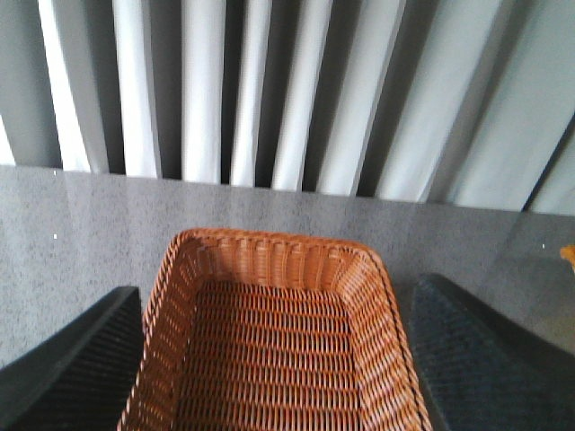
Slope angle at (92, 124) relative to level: 90 deg
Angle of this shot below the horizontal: 35 deg
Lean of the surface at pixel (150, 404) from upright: 24 deg
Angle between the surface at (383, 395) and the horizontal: 66 deg
